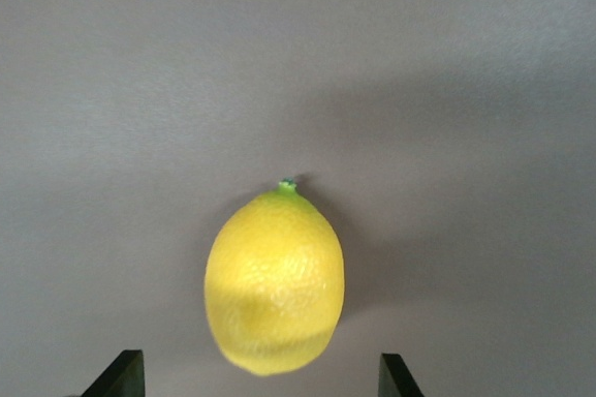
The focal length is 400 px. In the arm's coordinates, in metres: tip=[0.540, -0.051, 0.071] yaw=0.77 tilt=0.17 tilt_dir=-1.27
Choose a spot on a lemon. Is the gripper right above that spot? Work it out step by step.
Lemon: at (274, 283)
Spot straight below the gripper: (264, 362)
Error right in the picture ≈ 0.004 m
Error up in the picture ≈ 0.036 m
Picture right, in the arm's axes = (cos(yaw), sin(yaw)) = (cos(0.77), sin(0.77)) = (0.718, 0.696)
Picture up, in the arm's axes = (-sin(yaw), cos(yaw)) = (-0.696, 0.718)
Move = error right × picture right + error up × picture up = 0.004 × (0.718, 0.696) + 0.036 × (-0.696, 0.718) = (-0.022, 0.029) m
Goal = tip + move = (0.540, -0.051) + (-0.022, 0.029) = (0.518, -0.022) m
Distance to move = √((-0.022)² + 0.029²) = 0.036 m
Lined up (within 0.02 m)? 0.036 ≥ 0.02, so no
